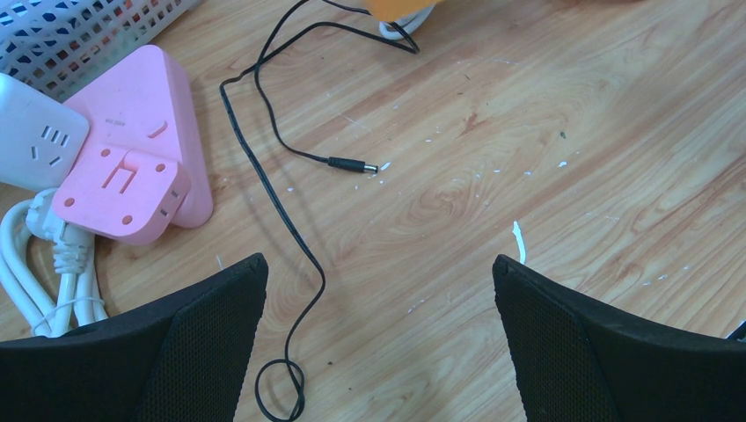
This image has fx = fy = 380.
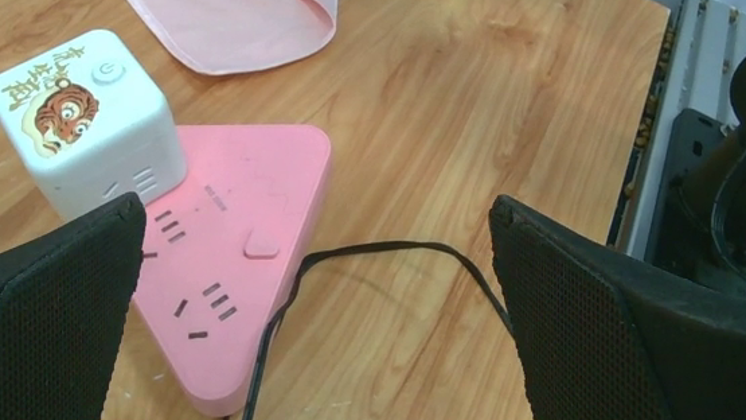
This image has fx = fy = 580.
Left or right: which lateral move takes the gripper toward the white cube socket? left
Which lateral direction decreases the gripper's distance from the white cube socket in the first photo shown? left
